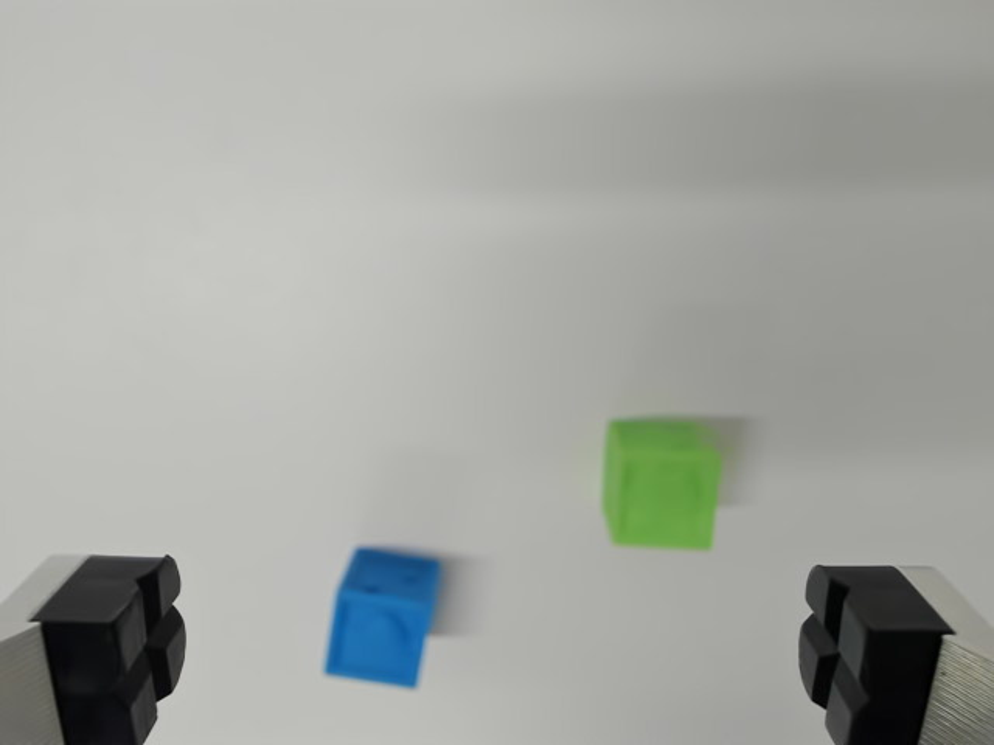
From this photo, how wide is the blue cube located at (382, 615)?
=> 55 mm
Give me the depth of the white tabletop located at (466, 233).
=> 438 mm
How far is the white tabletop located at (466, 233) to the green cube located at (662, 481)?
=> 174 mm
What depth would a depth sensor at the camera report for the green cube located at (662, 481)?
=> 425 mm
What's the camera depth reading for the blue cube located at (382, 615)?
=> 450 mm
